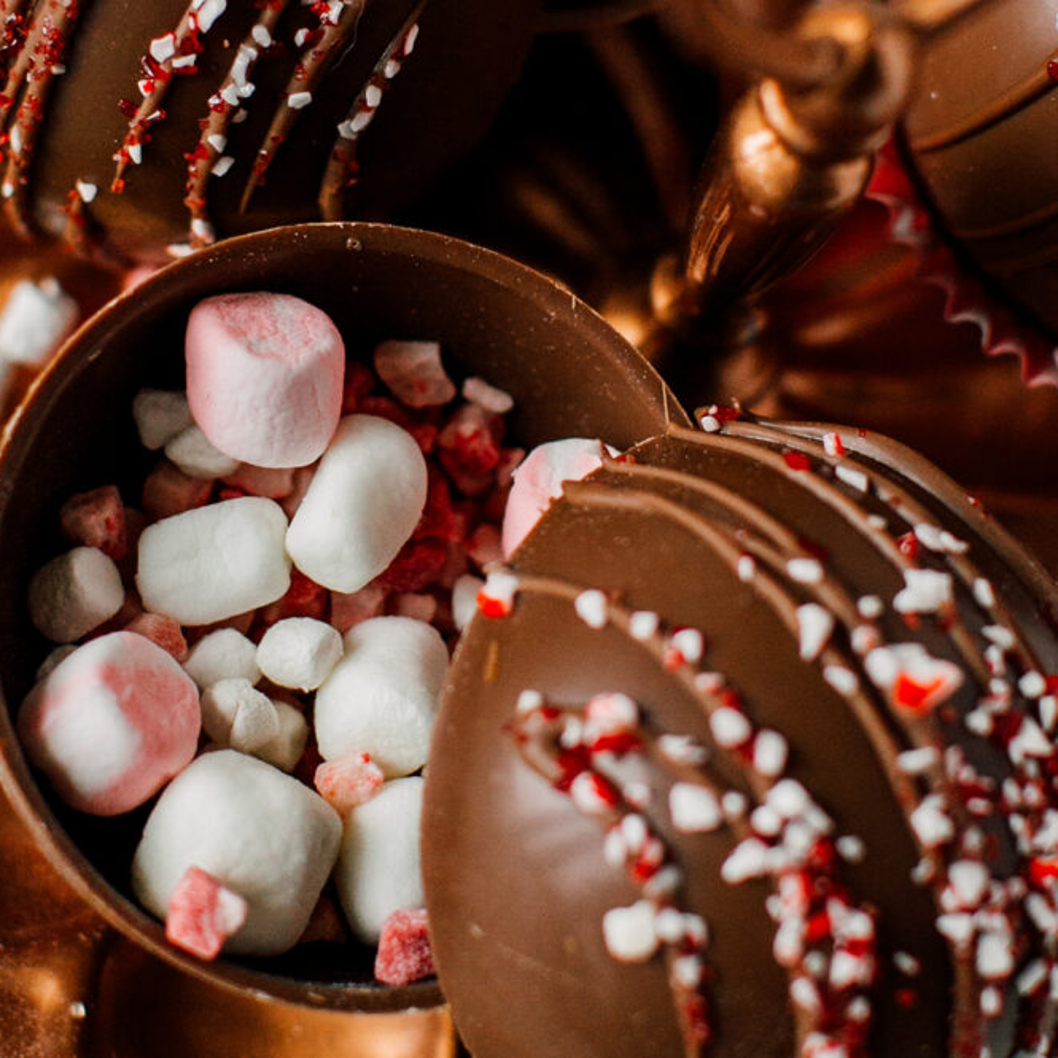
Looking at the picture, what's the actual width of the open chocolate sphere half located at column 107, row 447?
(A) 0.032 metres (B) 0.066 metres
(B) 0.066 metres
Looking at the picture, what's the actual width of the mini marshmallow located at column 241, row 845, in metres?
0.016 metres
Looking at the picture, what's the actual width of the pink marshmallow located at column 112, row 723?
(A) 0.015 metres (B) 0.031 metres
(A) 0.015 metres
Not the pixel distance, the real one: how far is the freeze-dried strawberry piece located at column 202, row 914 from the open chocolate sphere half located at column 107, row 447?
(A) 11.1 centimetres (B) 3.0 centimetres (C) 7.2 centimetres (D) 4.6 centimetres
(D) 4.6 centimetres
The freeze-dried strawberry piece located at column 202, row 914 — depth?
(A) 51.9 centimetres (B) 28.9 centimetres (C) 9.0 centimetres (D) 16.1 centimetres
(D) 16.1 centimetres
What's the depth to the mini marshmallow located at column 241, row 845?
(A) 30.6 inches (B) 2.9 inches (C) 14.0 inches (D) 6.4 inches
(D) 6.4 inches
